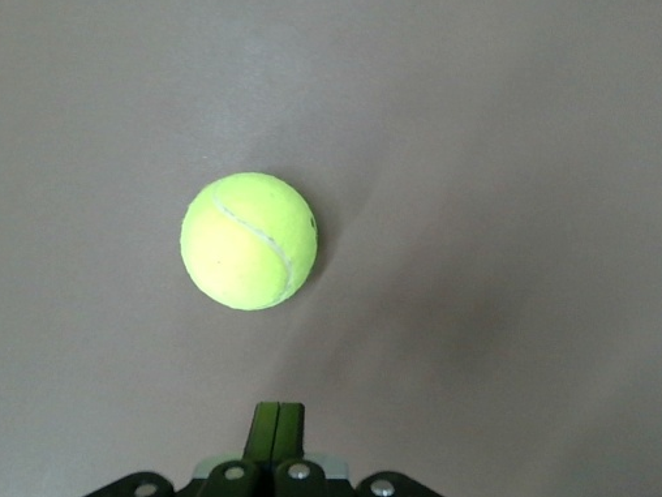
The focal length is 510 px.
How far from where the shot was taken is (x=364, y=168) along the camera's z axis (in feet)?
0.884

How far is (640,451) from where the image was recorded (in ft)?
0.944

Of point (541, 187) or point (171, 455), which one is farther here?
point (171, 455)

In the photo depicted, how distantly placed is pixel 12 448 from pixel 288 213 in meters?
0.226

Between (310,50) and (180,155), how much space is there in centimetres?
8.9

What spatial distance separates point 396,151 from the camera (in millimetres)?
268

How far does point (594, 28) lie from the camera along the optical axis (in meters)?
0.259

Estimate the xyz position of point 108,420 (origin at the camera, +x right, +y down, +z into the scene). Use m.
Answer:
(-0.130, 0.100, 0.289)

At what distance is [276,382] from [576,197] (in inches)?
7.51

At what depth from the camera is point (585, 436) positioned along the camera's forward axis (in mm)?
287

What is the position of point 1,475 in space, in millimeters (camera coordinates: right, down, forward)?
(-197, 136, 294)

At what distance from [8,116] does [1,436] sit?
0.186 meters

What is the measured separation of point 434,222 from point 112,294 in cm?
18.3

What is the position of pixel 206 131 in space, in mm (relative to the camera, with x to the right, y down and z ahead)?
(-67, -63, 268)

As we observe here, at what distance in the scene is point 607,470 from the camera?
0.289 meters

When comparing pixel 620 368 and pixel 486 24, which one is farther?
pixel 620 368

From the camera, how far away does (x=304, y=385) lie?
28.5 cm

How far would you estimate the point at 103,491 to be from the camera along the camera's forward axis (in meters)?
0.109

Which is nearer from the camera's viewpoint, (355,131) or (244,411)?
(355,131)

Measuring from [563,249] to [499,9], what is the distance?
12.9 centimetres

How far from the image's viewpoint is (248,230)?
0.222m
